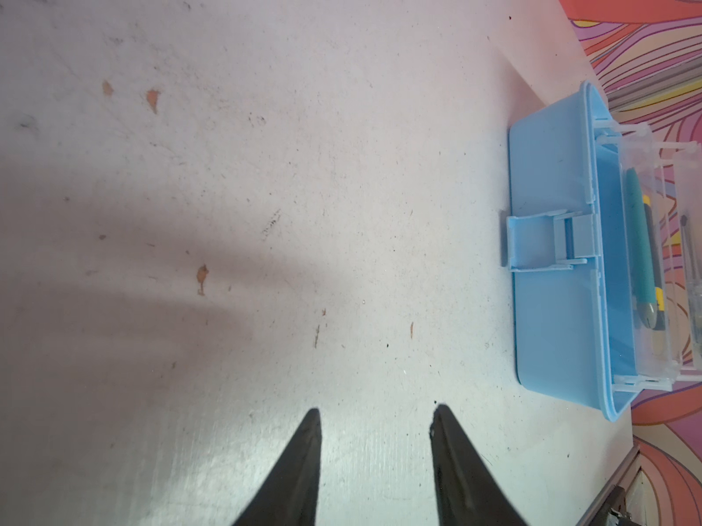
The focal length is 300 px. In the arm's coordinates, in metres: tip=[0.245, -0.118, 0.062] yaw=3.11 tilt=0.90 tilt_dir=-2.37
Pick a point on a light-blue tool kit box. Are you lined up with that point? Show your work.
Light-blue tool kit box: at (619, 296)
Going straight down, the gripper lands at: (293, 390)
Error right in the image: about 0.325 m
Error up in the image: about 0.042 m
Image right, in the arm's axes = (cos(yaw), sin(yaw)) = (cos(3.11), sin(3.11)) = (-1.000, 0.032)
Image up, in the arm's axes = (-sin(yaw), cos(yaw)) = (-0.032, -1.000)
Move = error right * image right + error up * image up = 0.325 * (-1.000, 0.032) + 0.042 * (-0.032, -1.000) = (-0.326, -0.032) m
Target = tip + move = (0.245, -0.118) + (-0.326, -0.032) = (-0.081, -0.150) m
Length of the move = sqrt((-0.326)^2 + (-0.032)^2) = 0.328 m
Lined up (within 0.02 m)? 0.328 >= 0.02, so no
